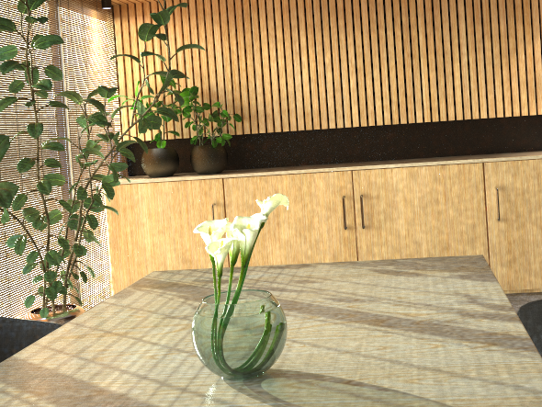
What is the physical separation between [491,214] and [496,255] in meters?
0.39

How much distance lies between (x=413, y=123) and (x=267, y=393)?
6245mm

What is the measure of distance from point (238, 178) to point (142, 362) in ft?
16.6

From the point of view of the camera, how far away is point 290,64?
8214 mm

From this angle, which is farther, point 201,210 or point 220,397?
point 201,210

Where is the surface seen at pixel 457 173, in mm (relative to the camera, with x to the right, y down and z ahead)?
(1733, -279, 7456)

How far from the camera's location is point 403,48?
323 inches

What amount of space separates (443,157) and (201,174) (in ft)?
7.96

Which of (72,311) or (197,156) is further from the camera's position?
(197,156)

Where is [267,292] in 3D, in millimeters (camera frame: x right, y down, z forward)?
(-9, 277, 2575)

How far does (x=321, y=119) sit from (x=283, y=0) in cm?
128

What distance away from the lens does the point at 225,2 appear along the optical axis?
27.1ft

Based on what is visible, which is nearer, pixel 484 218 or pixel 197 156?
pixel 484 218

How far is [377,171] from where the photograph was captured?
7577 millimetres

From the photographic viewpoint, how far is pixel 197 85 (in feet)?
27.5

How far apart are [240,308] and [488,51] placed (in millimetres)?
6166

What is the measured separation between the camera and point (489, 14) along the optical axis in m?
8.03

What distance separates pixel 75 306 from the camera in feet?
21.2

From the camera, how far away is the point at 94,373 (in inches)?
107

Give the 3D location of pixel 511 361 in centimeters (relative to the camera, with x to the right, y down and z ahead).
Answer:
(72, 48, 245)

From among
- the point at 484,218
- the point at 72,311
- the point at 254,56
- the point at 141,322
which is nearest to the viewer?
the point at 141,322

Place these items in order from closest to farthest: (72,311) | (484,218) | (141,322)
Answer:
(141,322) → (72,311) → (484,218)

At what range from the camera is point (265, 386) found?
7.94 feet
